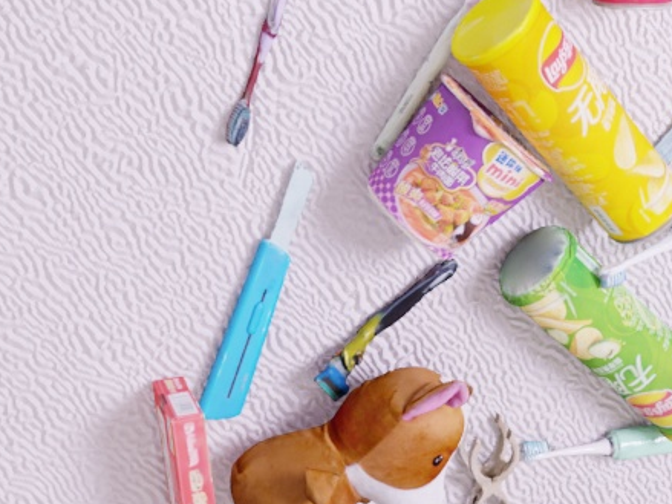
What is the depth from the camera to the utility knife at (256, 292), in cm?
103.8
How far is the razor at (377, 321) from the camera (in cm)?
107.4
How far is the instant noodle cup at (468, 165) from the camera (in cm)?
100.6
